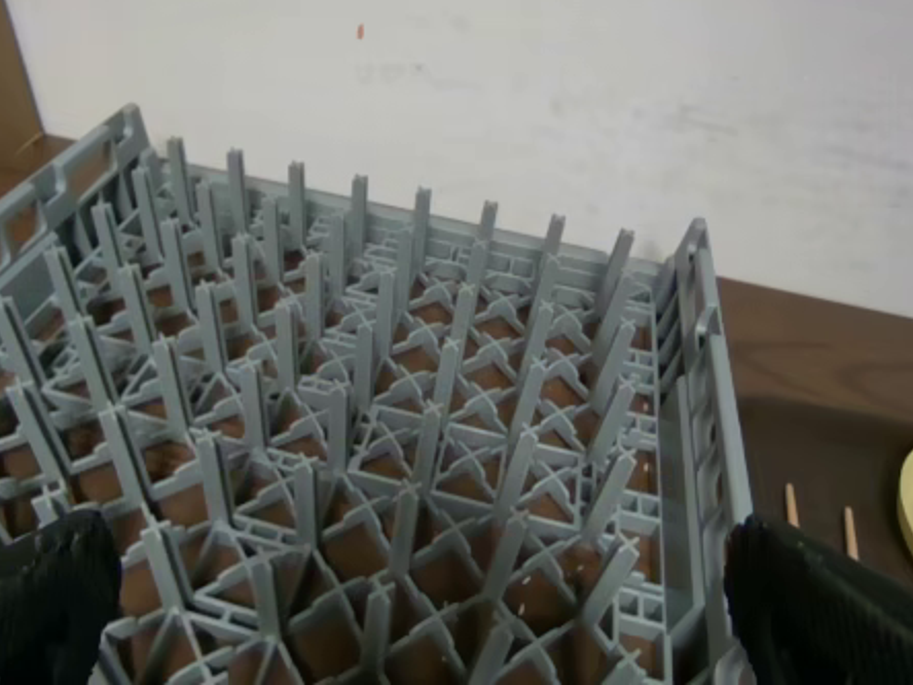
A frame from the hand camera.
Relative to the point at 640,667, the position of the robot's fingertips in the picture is higher.
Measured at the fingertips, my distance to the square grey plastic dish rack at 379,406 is 36 centimetres.
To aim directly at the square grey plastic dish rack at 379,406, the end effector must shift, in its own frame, down.
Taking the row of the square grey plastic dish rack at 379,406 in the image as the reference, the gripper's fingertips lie below it.
